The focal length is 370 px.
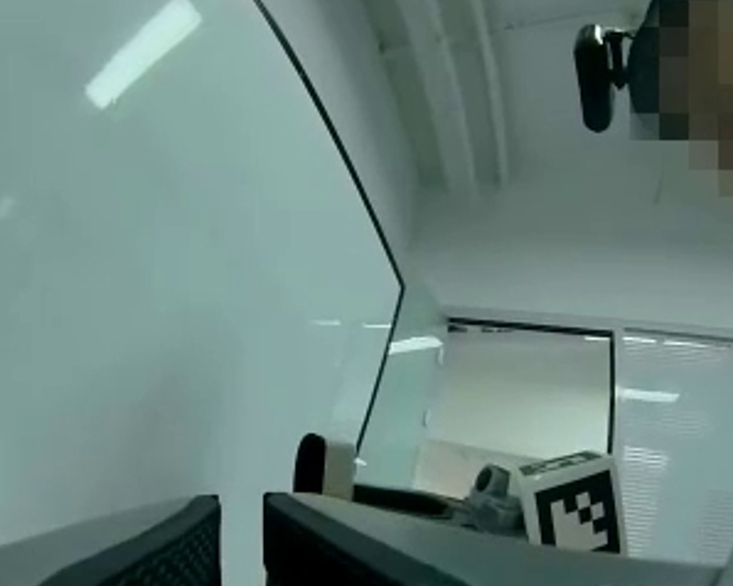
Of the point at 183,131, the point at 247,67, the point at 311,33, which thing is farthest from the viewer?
the point at 311,33

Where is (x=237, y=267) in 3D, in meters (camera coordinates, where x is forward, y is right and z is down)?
(0.381, -0.135, -0.029)

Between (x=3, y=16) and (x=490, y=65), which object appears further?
(x=490, y=65)

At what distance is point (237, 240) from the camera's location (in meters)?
0.381

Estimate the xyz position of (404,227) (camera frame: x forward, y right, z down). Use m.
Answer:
(2.344, 0.236, -0.392)

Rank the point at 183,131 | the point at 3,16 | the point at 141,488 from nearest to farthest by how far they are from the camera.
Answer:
the point at 3,16 < the point at 141,488 < the point at 183,131

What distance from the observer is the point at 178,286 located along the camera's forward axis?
1.005 ft

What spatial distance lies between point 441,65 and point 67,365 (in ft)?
6.776

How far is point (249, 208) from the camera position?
40.0cm

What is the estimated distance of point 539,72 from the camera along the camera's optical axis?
1978 millimetres

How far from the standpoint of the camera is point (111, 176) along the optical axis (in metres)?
0.241

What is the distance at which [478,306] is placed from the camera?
6.925ft

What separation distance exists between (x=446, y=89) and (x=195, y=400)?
2.071 m

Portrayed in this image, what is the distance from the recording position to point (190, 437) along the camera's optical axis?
318mm

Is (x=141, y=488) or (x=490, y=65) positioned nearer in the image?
(x=141, y=488)

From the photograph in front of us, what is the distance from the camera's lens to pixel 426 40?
1.743m

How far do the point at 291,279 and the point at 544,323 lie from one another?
1.798 m

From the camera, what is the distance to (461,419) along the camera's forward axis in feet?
7.702

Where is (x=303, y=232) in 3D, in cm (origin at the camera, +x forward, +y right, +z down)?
(50.6, -8.2, -8.3)

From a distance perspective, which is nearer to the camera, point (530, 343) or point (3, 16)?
point (3, 16)

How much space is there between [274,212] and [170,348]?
21.8 cm

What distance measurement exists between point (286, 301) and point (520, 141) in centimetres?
238.6

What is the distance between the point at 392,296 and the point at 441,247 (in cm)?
160.7
